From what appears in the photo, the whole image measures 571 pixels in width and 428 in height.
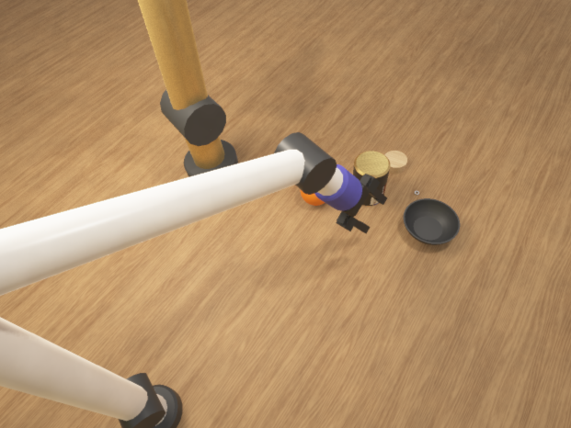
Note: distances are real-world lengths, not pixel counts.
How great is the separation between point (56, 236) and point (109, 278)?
0.582 metres

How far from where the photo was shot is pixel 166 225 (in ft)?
1.133

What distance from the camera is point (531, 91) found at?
1012 millimetres

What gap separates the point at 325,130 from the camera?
996 millimetres

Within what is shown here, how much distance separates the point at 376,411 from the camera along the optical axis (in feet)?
2.094

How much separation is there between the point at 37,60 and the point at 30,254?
55.53 inches

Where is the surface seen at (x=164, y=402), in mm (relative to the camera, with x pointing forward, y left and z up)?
(625, 199, -307)

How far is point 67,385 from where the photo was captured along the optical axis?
38.1 cm

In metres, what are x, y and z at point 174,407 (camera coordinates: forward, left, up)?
(0.631, 0.184, -0.317)

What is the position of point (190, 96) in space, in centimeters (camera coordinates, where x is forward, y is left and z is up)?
(73.2, 18.9, 23.6)

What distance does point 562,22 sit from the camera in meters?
1.166

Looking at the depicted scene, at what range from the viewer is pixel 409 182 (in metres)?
0.882

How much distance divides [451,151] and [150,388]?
81.6 centimetres

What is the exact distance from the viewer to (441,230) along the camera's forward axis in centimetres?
80.3

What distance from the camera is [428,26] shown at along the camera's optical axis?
3.997 feet

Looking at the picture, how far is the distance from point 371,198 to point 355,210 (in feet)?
0.772
